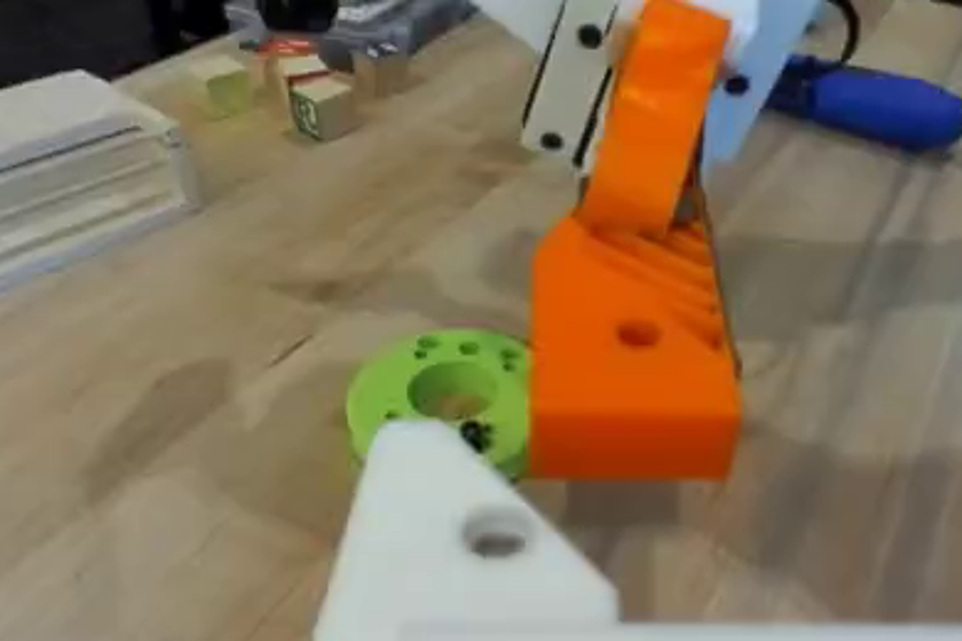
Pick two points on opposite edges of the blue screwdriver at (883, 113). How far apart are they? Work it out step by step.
Physical size ≈ 4.5 cm
Edges: (876, 138), (894, 74)
Size in pixels = √((894 - 876)² + (138 - 74)²) = 66 px
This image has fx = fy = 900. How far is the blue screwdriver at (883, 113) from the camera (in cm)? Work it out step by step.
Depth = focal length × physical size / size in pixels = 900 × 4.5 / 66 = 61.4 cm
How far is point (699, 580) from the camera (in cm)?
33.8
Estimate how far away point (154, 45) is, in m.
2.649
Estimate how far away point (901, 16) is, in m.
0.867
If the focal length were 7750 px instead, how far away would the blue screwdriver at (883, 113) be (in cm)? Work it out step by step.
Depth = focal length × physical size / size in pixels = 7750 × 4.5 / 66 = 528.4 cm
